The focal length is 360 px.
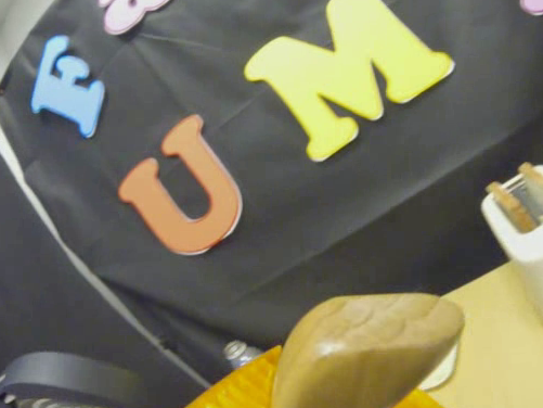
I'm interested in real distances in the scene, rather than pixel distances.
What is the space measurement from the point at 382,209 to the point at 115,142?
2.260ft

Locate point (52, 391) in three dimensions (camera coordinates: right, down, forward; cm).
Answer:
(-16.5, 15.1, 18.2)

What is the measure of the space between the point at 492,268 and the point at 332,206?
15.33 inches

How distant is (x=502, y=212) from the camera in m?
0.402

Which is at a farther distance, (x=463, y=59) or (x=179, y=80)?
(x=179, y=80)

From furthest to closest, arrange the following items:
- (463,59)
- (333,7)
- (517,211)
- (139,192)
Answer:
(139,192), (333,7), (463,59), (517,211)

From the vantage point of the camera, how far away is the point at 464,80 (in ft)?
1.872

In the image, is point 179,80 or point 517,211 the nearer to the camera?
point 517,211

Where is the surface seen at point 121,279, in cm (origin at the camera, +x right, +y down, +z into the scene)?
(-42.0, 23.3, 89.0)

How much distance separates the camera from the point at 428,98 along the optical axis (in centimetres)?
61.1

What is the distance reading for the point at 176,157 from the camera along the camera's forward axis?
80.5 centimetres

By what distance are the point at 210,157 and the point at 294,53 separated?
320mm

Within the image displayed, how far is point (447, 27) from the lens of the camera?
0.553 metres

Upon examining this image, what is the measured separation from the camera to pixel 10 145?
0.955 m

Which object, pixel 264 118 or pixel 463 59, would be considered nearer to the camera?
pixel 463 59

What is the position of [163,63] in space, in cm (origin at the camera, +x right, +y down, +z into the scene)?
(-27.5, -39.3, 77.5)

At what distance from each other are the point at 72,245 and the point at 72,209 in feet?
0.391

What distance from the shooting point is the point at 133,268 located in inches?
35.02

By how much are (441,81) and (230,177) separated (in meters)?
0.507

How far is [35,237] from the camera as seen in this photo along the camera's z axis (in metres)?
0.790

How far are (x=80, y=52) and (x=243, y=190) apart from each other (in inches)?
27.60

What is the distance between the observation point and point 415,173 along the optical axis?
2.153 feet

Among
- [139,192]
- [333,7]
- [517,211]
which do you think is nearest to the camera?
[517,211]
